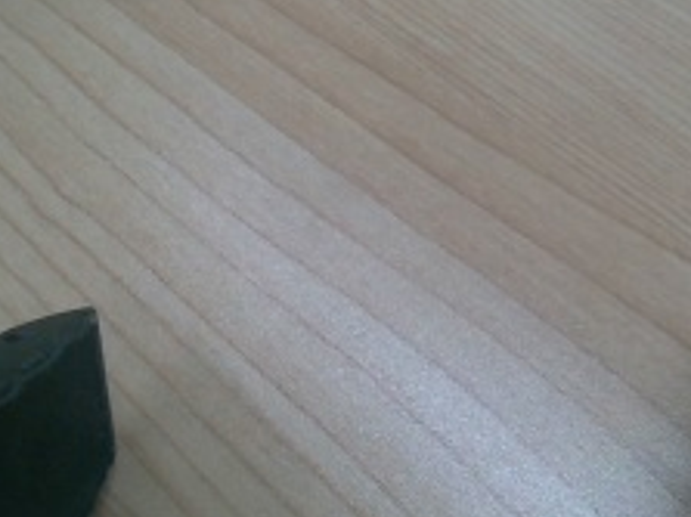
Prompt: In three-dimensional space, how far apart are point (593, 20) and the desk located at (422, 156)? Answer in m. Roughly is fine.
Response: 0.05 m

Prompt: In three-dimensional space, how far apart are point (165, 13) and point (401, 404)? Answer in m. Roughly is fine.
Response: 0.09 m

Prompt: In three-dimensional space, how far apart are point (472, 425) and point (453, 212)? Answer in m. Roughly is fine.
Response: 0.04 m

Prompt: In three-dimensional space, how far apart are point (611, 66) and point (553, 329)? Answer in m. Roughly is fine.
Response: 0.06 m

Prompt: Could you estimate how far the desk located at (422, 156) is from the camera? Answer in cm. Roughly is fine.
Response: 12 cm

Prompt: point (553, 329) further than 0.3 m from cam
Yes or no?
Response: No

